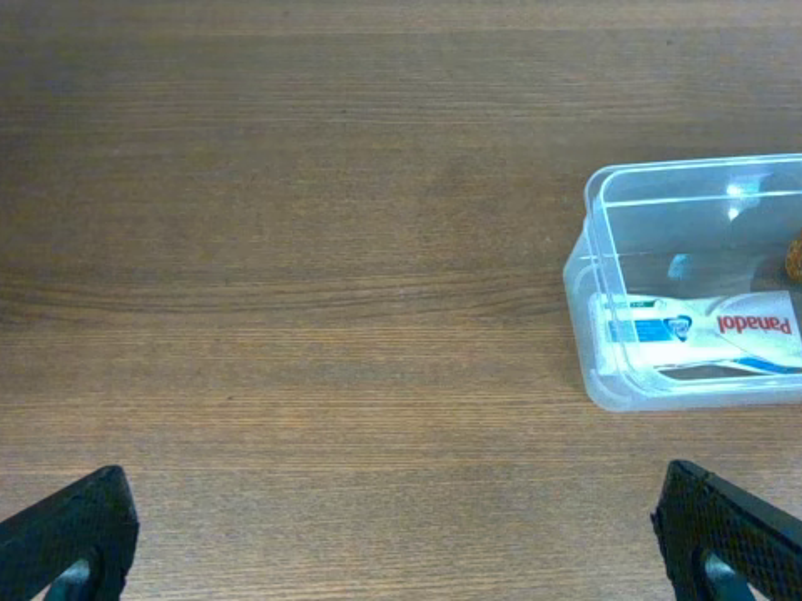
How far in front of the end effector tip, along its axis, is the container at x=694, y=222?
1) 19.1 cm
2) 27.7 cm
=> 2) 27.7 cm
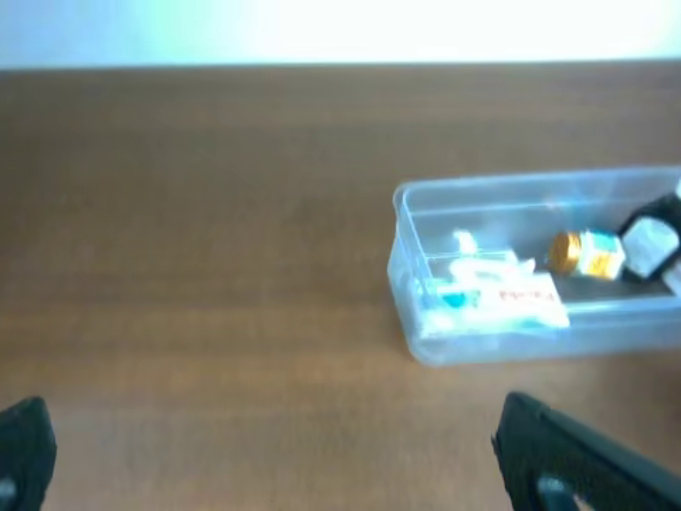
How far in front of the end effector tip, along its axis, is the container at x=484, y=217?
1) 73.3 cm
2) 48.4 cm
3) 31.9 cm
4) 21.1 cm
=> 3) 31.9 cm
